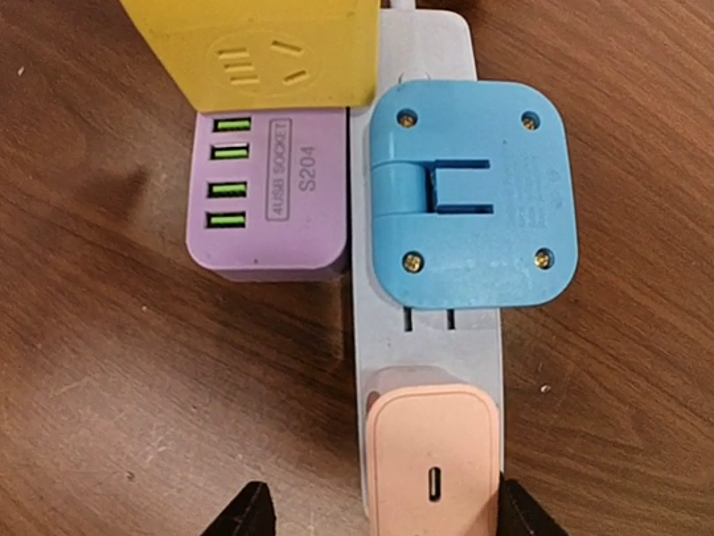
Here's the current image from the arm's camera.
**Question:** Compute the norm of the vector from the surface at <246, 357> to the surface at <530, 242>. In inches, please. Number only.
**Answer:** 4

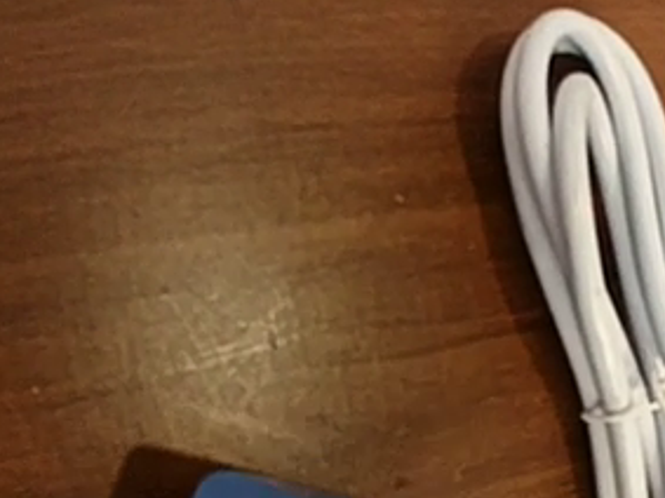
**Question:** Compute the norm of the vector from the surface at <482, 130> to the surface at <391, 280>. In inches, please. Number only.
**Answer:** 2

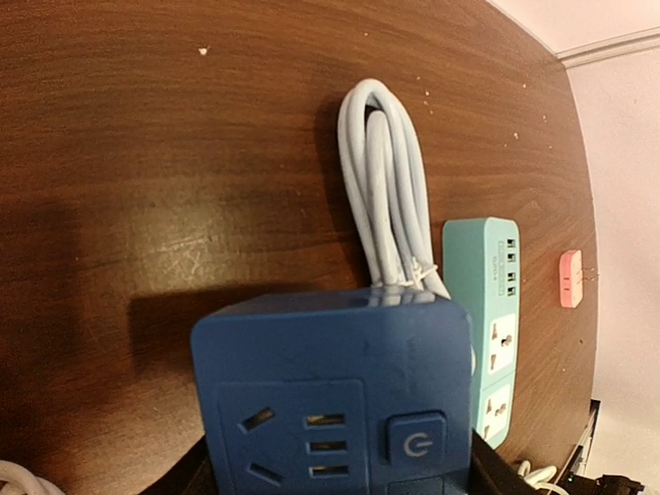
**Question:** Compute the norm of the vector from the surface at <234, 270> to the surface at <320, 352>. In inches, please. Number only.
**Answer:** 3

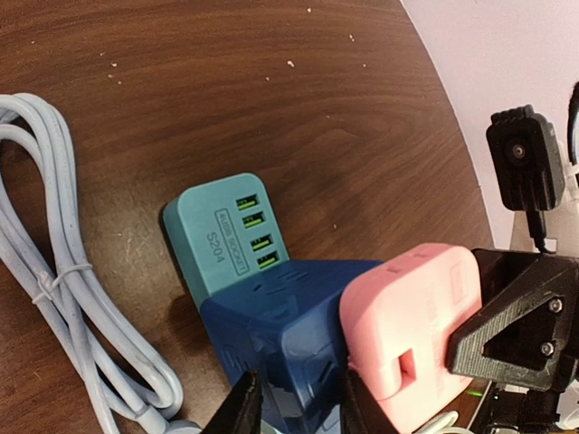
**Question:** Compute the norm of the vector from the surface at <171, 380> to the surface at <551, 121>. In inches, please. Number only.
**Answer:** 22

